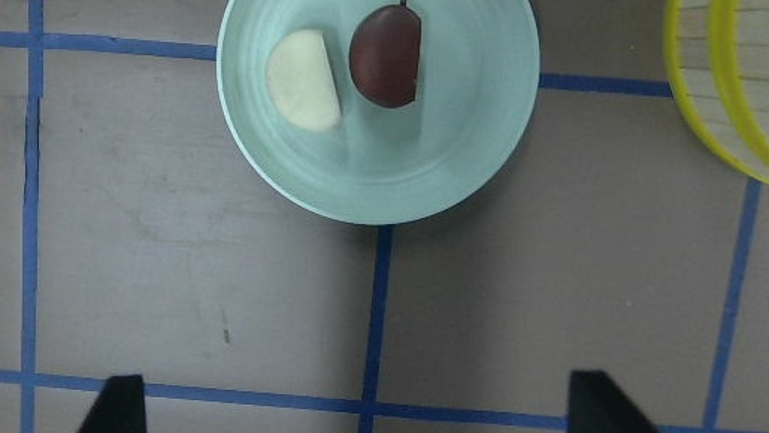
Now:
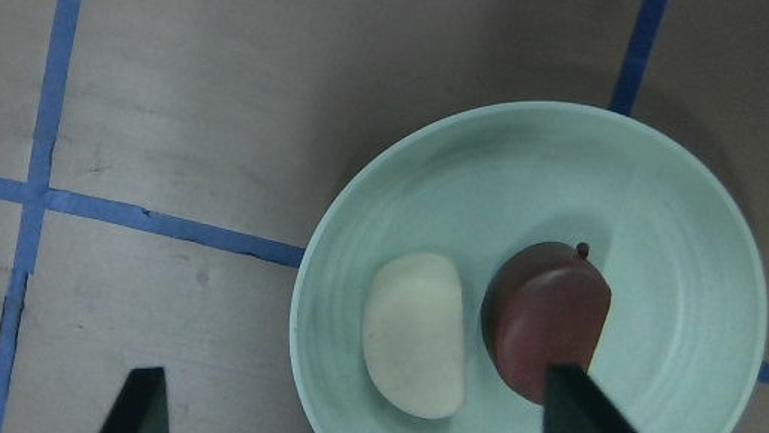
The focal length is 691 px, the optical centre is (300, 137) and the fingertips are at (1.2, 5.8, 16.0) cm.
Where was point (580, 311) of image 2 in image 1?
[402, 34]
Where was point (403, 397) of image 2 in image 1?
[299, 118]
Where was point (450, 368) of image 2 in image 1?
[326, 91]
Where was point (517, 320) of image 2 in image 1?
[364, 50]
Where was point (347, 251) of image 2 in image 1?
[252, 40]
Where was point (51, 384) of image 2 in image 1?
[67, 176]
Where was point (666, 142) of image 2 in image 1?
out of view
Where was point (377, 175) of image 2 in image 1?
out of view
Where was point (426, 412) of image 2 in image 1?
[316, 126]
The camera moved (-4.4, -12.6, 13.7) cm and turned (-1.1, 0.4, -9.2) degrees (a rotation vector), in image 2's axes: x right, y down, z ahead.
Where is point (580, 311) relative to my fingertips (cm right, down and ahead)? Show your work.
Match in image 1: (402, 34)
Lens distortion: small
Without the rotation = (402, 34) rotated by (1.1, -0.4, 9.2) degrees = (414, 38)
Disparity in y = 38 − 311 = -273 px
Pixels from centre = 38 − 137 = -99 px
Depth = (focal length × move down − pixels from centre × move ahead) ÷ disparity = (691 × (-12.6) − (-99) × 13.7) ÷ (-273) = (-8706.6 − (-1356.3)) ÷ (-273) = -7350.3 ÷ (-273) = 26.9 cm
Right of the camera = (x − centre x) × depth ÷ focal length = (580 − 300) × 26.9 ÷ 691 = 10.9 cm
Down from the camera = (y − centre y) × depth ÷ focal length = (311 − 137) × 26.9 ÷ 691 = 6.8 cm
From the fingertips = (right, down, depth) − fingertips = (10.9, 6.8, 26.9) − (1.2, 5.8, 16.0) = (9.7, 1.0, 10.9) cm
Between the fingers? no
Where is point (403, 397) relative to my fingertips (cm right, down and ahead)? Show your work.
Match in image 1: (299, 118)
Lens distortion: small
Without the rotation = (299, 118) rotated by (1.1, -0.4, 9.2) degrees = (298, 104)
Disparity in y = 104 − 397 = -293 px
Pixels from centre = 104 − 137 = -33 px
Depth = (focal length × move down − pixels from centre × move ahead) ÷ disparity = (691 × (-12.6) − (-33) × 13.7) ÷ (-293) = (-8706.6 − (-452.1)) ÷ (-293) = -8254.5 ÷ (-293) = 28.2 cm
Right of the camera = (x − centre x) × depth ÷ focal length = (403 − 300) × 28.2 ÷ 691 = 4.2 cm
Down from the camera = (y − centre y) × depth ÷ focal length = (397 − 137) × 28.2 ÷ 691 = 10.6 cm
From the fingertips = (right, down, depth) − fingertips = (4.2, 10.6, 28.2) − (1.2, 5.8, 16.0) = (3.0, 4.8, 12.2) cm
Between the fingers? no
